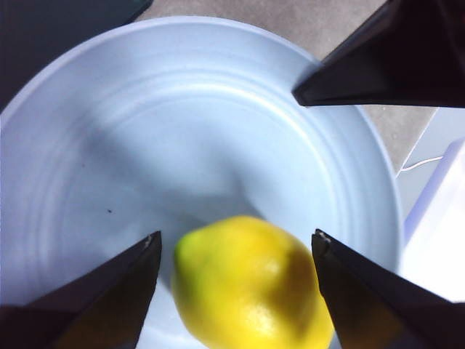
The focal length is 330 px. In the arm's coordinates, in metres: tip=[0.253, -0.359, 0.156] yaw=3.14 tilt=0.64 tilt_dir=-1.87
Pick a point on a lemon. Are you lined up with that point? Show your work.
Lemon: at (251, 287)
Spot straight below the gripper: (237, 241)
Offset right in the image: about 0.003 m
Offset up in the image: about -0.017 m
Image right, in the arm's axes = (cos(yaw), sin(yaw)) = (cos(3.14), sin(3.14)) = (-1.000, 0.002)
Image up, in the arm's axes = (-sin(yaw), cos(yaw)) = (-0.002, -1.000)
Move = offset right * image right + offset up * image up = 0.003 * (-1.000, 0.002) + (-0.017) * (-0.002, -1.000) = (-0.003, 0.017) m
Target = tip + move = (0.253, -0.359) + (-0.003, 0.017) = (0.250, -0.342) m
Length of the move = sqrt((-0.003)^2 + 0.017^2) = 0.017 m
Lined up (within 0.02 m)? 0.017 < 0.02, so yes
